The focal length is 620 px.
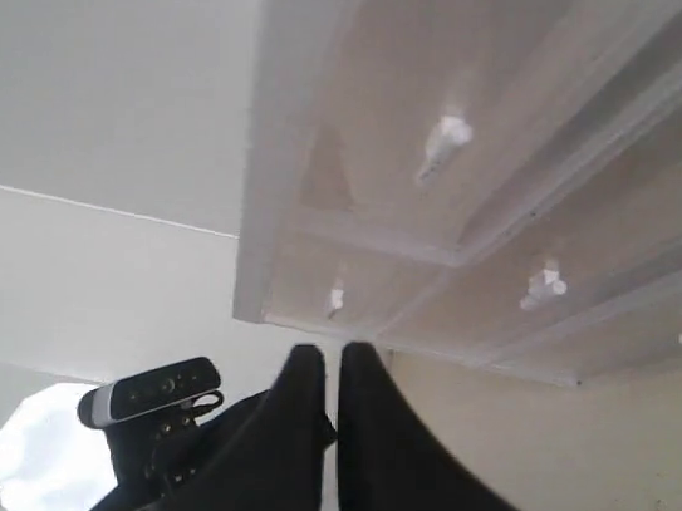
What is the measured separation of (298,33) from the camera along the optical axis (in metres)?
0.140

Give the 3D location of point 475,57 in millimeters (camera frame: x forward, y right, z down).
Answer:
(161, 35, -52)

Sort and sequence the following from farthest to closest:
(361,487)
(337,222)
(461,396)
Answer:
(461,396), (337,222), (361,487)

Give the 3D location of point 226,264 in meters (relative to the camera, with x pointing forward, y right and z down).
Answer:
(1.012, -0.187, 0.014)

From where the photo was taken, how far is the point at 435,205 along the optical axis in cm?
23.5

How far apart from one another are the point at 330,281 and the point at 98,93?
18.91 inches

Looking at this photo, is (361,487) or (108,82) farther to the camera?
(108,82)

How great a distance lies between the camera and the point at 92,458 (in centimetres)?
86.6

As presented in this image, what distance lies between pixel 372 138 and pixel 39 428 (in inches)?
33.28

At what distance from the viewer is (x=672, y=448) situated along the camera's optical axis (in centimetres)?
32.7

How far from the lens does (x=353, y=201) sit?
23.7 centimetres

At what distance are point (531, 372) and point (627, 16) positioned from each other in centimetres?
33.3

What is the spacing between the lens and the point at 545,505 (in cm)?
43.7

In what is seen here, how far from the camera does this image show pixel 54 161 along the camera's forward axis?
85.8 centimetres

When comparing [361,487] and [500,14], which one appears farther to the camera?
[500,14]

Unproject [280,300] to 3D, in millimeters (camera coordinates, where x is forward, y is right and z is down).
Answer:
(370, -36, 27)

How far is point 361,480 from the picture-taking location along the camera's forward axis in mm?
74

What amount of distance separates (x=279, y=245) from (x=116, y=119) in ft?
1.747

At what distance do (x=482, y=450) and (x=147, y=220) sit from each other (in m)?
0.671

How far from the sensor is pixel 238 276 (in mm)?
321

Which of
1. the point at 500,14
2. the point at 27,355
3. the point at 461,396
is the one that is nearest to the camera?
the point at 500,14

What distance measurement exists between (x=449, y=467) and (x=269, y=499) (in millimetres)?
23

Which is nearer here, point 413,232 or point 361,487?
point 361,487
